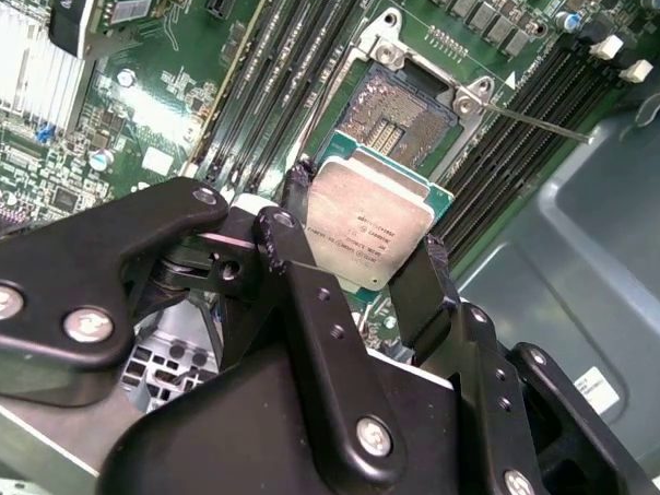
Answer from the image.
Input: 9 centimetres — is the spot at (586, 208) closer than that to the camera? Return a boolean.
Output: false
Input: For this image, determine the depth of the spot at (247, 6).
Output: 18.8 centimetres
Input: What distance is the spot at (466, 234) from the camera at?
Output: 25.2 centimetres
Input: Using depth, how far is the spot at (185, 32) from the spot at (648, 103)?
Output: 21.5 centimetres
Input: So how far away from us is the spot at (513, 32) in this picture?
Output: 19.4 centimetres
